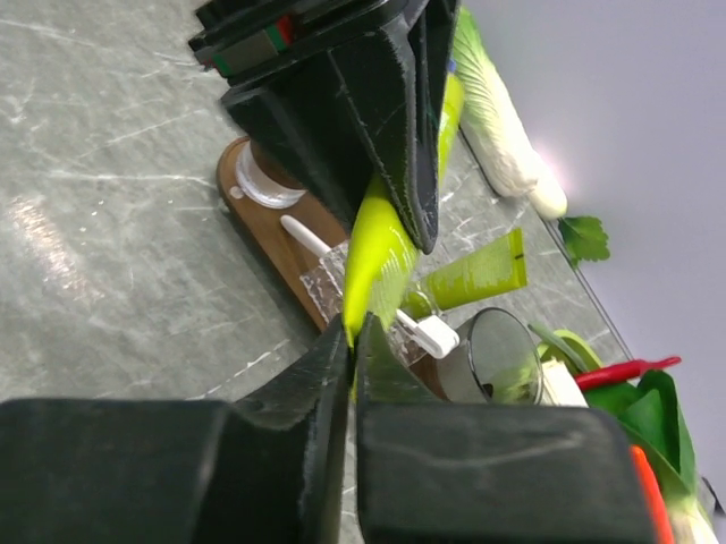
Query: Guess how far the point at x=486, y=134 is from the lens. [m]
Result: About 0.627 metres.
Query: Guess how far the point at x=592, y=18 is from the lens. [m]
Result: About 0.595 metres.
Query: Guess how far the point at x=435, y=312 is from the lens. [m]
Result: About 0.345 metres.
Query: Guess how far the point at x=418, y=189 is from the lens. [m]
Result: About 0.148 metres.
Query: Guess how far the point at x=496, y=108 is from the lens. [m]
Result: About 0.621 metres.
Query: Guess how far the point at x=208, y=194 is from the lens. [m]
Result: About 0.390 metres.
